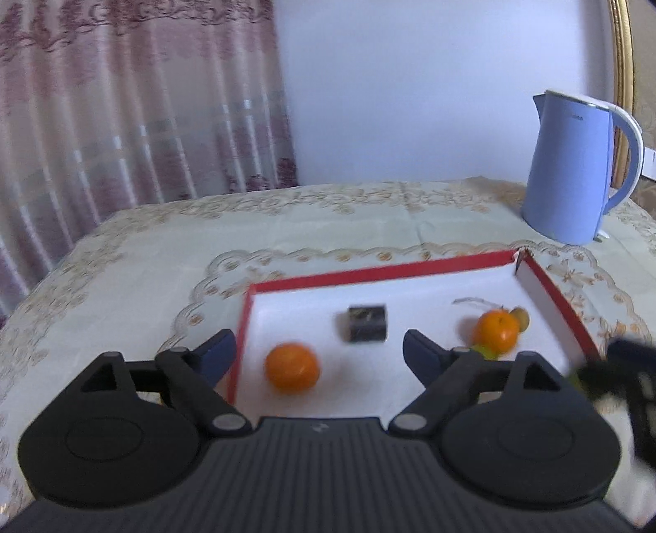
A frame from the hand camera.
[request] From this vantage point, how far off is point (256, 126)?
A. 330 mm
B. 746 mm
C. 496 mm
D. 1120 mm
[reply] D.
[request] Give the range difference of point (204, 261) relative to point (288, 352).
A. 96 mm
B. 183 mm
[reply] B.
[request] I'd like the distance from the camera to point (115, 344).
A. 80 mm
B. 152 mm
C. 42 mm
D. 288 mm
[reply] D.
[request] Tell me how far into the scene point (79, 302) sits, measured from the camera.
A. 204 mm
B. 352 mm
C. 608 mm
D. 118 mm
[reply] B.
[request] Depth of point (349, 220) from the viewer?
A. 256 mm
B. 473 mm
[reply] B.
